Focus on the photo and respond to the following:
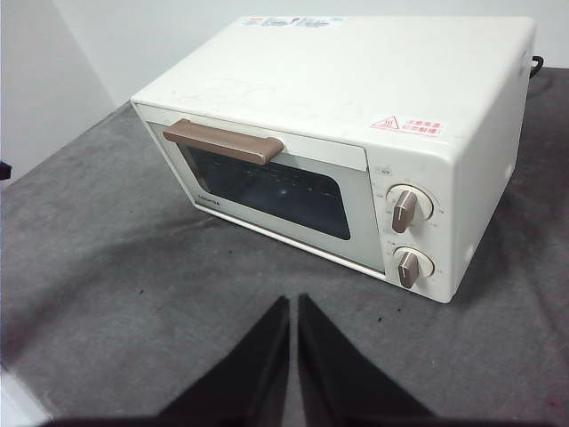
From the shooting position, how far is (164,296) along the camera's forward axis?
0.504 metres

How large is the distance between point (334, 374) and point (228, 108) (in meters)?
0.329

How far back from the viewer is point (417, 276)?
1.162ft

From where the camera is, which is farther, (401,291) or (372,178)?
(401,291)

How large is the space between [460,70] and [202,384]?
12.57 inches

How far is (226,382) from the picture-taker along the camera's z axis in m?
0.076

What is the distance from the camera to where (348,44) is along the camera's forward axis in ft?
1.310

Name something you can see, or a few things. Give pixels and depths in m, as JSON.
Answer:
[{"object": "oven", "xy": [356, 143], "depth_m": 0.294}]

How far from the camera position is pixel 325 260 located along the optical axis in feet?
1.575

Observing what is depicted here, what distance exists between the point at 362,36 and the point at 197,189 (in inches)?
10.98

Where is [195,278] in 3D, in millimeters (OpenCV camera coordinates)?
(-123, 85, 512)

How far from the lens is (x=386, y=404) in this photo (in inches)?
2.70

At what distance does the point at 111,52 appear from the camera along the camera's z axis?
1083 mm

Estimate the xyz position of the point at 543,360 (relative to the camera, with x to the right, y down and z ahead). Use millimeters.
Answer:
(217, 128, 346)

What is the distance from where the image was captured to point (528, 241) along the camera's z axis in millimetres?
429

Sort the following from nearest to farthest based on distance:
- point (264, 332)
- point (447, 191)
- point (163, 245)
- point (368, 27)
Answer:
1. point (264, 332)
2. point (447, 191)
3. point (368, 27)
4. point (163, 245)

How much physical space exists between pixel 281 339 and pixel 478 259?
0.390 metres
